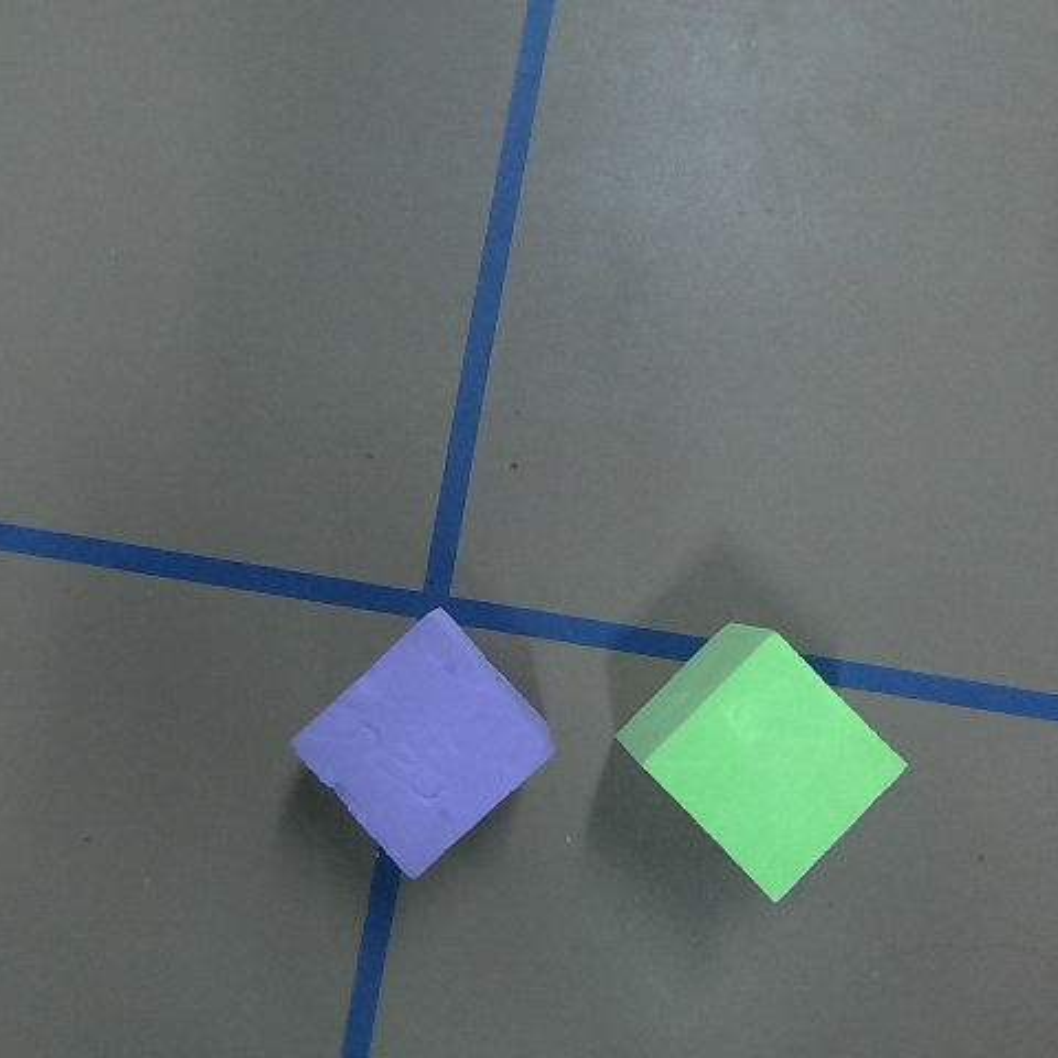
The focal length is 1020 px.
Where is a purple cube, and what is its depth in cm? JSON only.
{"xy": [430, 737], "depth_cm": 31.9}
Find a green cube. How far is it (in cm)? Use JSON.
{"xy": [743, 737], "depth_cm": 31.8}
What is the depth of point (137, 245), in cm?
38.2
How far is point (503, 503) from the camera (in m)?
0.381
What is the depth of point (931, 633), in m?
0.380
